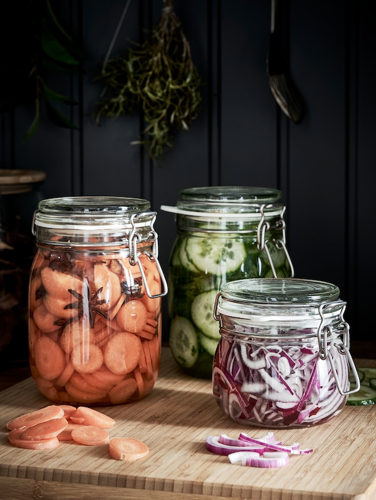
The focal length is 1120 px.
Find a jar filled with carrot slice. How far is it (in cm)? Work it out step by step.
Position in the image: (94, 300)
Edges: (94, 403), (96, 197)
Span in the image = √((96 - 94)² + (403 - 197)²) = 206 px
Physical span ≈ 16.7 cm
Distance = focal length × physical span / span in the image = 1120 × 16.7 / 206 = 90.8 cm
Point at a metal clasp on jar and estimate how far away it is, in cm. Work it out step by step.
Position in the image: (339, 346)
Edges: (326, 304), (348, 393)
Span in the image = √((348 - 326)² + (393 - 304)²) = 92 px
Physical span ≈ 6.9 cm
Distance = focal length × physical span / span in the image = 1120 × 6.9 / 92 = 84.0 cm
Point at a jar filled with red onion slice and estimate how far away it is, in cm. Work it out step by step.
Position in the image: (282, 352)
Edges: (271, 278), (293, 426)
Span in the image = √((293 - 271)² + (426 - 278)²) = 150 px
Physical span ≈ 11.3 cm
Distance = focal length × physical span / span in the image = 1120 × 11.3 / 150 = 84.4 cm
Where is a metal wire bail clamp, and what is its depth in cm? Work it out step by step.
Position in the image: (149, 255)
Edges: (136, 213), (156, 297)
Span in the image = √((156 - 136)² + (297 - 213)²) = 86 px
Physical span ≈ 7.0 cm
Distance = focal length × physical span / span in the image = 1120 × 7.0 / 86 = 91.2 cm
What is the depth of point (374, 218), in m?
1.16
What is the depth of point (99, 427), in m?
0.86
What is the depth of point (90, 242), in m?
0.90
